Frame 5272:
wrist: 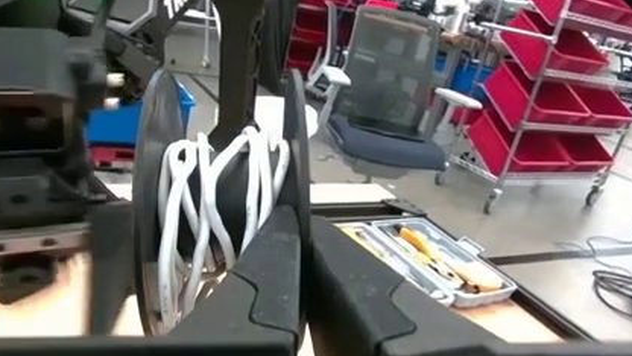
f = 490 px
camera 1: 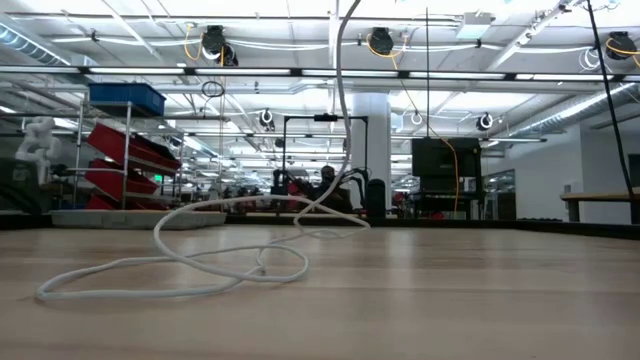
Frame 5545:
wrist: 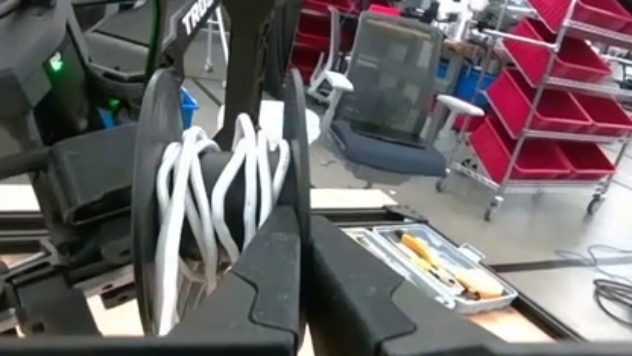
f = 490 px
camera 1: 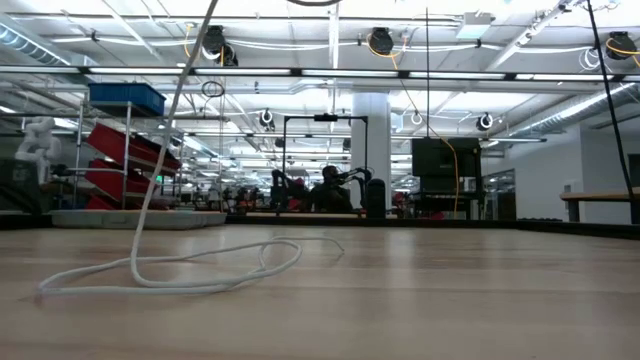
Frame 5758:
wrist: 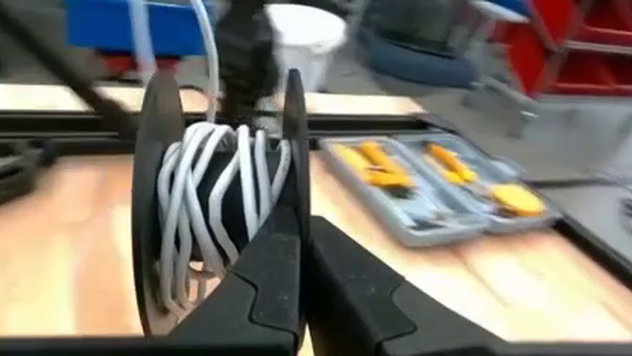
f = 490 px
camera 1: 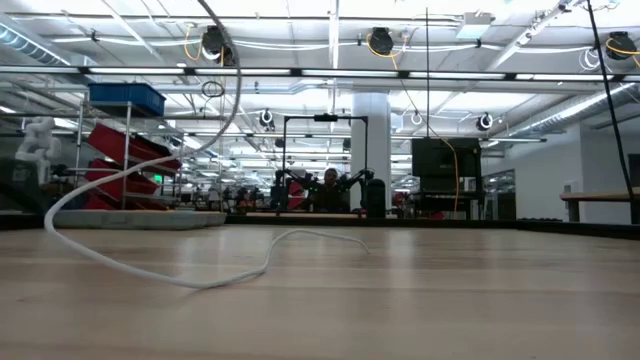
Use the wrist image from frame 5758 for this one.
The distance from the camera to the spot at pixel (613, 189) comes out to 2.8 m.
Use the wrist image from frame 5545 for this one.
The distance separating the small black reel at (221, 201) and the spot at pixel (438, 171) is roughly 2.3 m.
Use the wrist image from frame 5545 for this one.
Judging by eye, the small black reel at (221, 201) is 0.1 m from the camera.
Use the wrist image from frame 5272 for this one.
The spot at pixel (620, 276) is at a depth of 2.9 m.
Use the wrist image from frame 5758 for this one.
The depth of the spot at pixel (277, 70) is 0.6 m.
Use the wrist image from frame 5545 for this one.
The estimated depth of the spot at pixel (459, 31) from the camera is 3.5 m.
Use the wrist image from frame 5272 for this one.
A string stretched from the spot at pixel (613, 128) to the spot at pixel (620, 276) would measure 1.2 m.
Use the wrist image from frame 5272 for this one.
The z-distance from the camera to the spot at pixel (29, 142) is 0.2 m.
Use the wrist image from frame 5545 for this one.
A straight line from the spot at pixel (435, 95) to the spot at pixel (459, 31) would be 1.0 m long.
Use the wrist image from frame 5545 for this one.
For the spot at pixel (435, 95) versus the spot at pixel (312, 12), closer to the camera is the spot at pixel (435, 95).
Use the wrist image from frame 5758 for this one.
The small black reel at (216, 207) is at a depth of 0.1 m.
